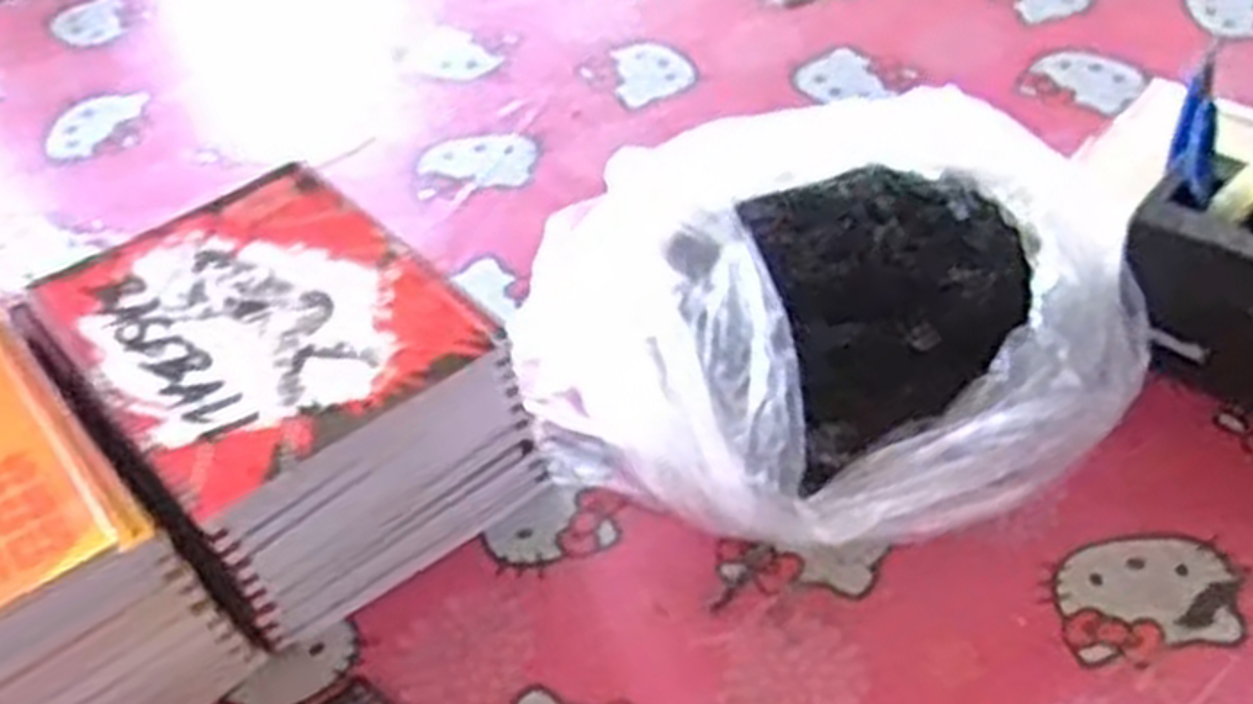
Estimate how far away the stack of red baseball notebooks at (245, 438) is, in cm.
68.6
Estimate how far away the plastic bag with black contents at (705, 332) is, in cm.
72.4
